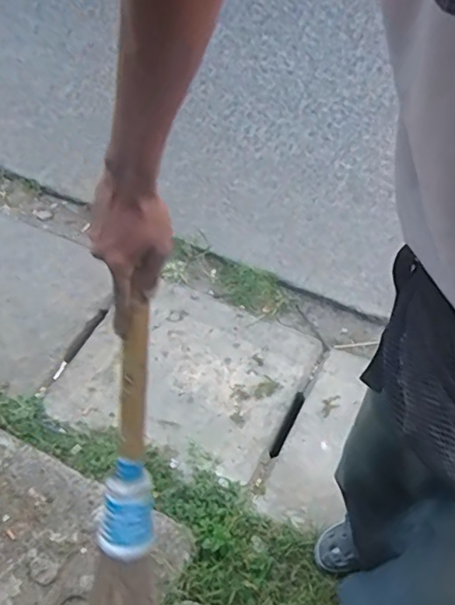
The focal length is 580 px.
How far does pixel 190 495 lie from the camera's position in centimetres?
128.5

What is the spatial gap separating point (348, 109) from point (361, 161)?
25.3 cm

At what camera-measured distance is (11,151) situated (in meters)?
1.983

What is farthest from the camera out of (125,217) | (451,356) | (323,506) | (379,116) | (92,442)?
(379,116)

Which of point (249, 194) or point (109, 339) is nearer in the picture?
point (109, 339)

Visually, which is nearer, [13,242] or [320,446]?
[320,446]

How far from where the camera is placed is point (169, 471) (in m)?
1.332

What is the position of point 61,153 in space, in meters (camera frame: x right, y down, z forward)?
(-0.534, -0.475, 1.963)

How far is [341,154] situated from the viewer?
75.45 inches

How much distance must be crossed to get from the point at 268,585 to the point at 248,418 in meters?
0.399

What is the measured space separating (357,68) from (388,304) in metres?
1.041

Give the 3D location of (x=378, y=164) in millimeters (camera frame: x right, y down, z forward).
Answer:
(486, -439, 1880)

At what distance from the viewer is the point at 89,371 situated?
4.936 feet

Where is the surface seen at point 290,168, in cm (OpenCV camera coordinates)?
(20.3, -42.0, 187.7)

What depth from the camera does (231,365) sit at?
149.1cm

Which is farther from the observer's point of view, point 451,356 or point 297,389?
point 297,389

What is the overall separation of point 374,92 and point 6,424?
161.8 centimetres

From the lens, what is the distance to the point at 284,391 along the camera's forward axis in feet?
4.748

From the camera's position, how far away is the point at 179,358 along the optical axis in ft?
4.927

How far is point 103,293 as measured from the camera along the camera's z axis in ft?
5.425

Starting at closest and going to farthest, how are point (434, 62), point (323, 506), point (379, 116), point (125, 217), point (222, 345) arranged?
point (434, 62)
point (125, 217)
point (323, 506)
point (222, 345)
point (379, 116)

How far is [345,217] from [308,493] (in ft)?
2.820

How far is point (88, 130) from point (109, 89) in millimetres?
231
